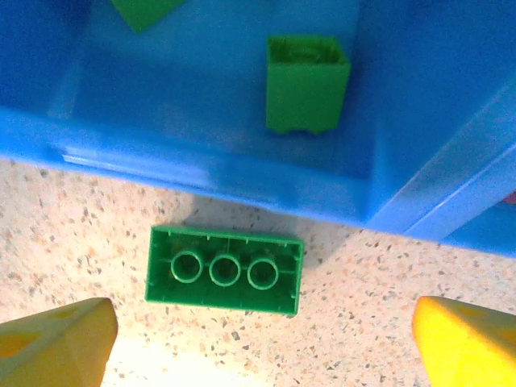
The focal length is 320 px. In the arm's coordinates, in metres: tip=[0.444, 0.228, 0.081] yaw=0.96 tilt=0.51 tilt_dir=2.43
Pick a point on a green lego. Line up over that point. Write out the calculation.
Green lego: pixel (223, 269)
Where the gripper would land: (258, 283)
Gap right in the image ≈ -0.016 m
Gap up in the image ≈ 0.005 m
Image right, in the arm's axes = (cos(yaw), sin(yaw)) = (cos(0.96), sin(0.96)) = (0.574, 0.819)
Image up, in the arm's axes = (-sin(yaw), cos(yaw)) = (-0.819, 0.574)
Move = gap right × image right + gap up × image up = -0.016 × (0.574, 0.819) + 0.005 × (-0.819, 0.574) = (-0.013, -0.010) m
Target = tip + move = (0.444, 0.228) + (-0.013, -0.010) = (0.431, 0.218) m
Distance to move = √((-0.013)² + (-0.010)²) = 0.016 m
Already lined up (within 0.02 m)? 0.016 < 0.02, so yes
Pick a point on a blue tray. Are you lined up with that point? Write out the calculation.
Blue tray: pixel (201, 173)
Where the gripper would land: (258, 283)
Gap right in the image ≈ -0.018 m
Gap up in the image ≈ 0.042 m
Image right, in the arm's axes = (cos(yaw), sin(yaw)) = (cos(0.96), sin(0.96)) = (0.574, 0.819)
Image up, in the arm's axes = (-sin(yaw), cos(yaw)) = (-0.819, 0.574)
Move = gap right × image right + gap up × image up = -0.018 × (0.574, 0.819) + 0.042 × (-0.819, 0.574) = (-0.045, 0.009) m
Target = tip + move = (0.444, 0.228) + (-0.045, 0.009) = (0.399, 0.237) m
Distance to move = √((-0.045)² + 0.009²) = 0.046 m
Lined up (within 0.02 m)? 0.046 ≥ 0.02, so no
